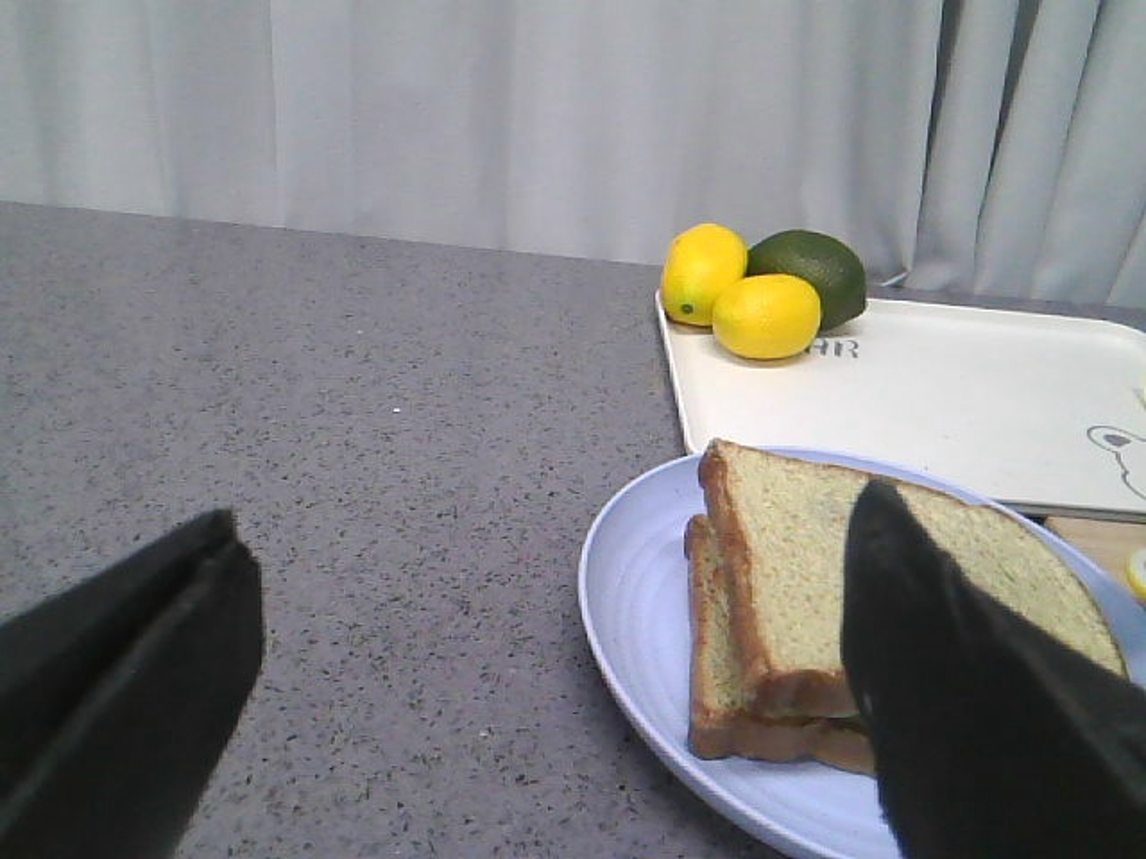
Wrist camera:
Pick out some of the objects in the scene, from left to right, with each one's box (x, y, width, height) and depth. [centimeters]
light blue plate: [578, 449, 568, 410], 37.1 cm
white tray: [655, 295, 491, 226], 56.0 cm
yellow lemon: [661, 224, 87, 102], 59.7 cm
bread slice: [686, 515, 188, 258], 29.2 cm
bread slice: [698, 440, 428, 278], 33.5 cm
yellow lemon: [713, 274, 109, 86], 55.8 cm

